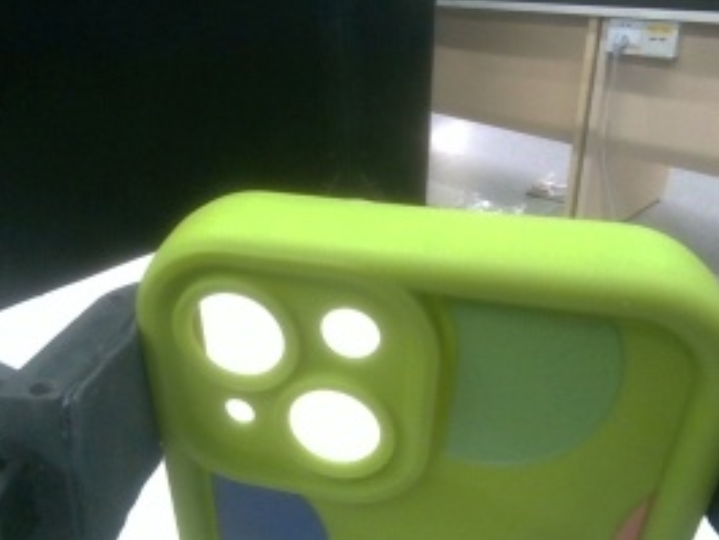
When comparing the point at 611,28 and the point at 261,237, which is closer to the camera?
the point at 261,237

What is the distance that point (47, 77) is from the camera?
3.326 feet

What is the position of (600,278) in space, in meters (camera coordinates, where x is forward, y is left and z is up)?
(0.068, -0.027, -0.001)

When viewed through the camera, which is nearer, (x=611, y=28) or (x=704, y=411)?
(x=704, y=411)

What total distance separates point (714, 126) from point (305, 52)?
1010 millimetres

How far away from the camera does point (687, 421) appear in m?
0.073

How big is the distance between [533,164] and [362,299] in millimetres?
2513

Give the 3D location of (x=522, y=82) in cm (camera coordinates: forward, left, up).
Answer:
(174.6, -47.8, 55.2)

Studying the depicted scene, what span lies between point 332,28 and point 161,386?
1.506 meters

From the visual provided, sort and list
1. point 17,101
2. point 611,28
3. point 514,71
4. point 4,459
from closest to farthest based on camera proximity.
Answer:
1. point 4,459
2. point 17,101
3. point 611,28
4. point 514,71

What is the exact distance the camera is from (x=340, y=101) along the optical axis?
1.544 m

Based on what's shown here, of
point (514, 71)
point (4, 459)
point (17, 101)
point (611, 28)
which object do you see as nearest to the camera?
point (4, 459)

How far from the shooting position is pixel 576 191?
69.20 inches

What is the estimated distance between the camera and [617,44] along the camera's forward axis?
1.501m

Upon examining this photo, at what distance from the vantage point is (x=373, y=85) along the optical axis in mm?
1480

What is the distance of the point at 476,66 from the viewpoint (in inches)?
72.20

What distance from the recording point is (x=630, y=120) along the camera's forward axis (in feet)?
5.158

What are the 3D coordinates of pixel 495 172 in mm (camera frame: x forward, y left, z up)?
(2392, -545, 394)

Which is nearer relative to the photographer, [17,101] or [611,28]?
[17,101]

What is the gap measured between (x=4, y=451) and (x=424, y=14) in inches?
54.49

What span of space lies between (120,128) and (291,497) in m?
1.193

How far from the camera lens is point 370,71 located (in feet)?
4.806

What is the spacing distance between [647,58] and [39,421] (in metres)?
1.686
